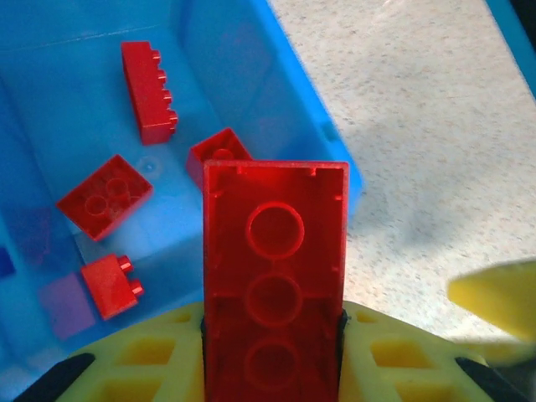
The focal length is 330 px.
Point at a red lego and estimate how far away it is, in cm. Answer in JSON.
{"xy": [109, 196], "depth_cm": 20.2}
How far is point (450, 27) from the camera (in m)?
0.399
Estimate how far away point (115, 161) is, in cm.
20.8
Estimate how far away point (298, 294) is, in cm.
8.3
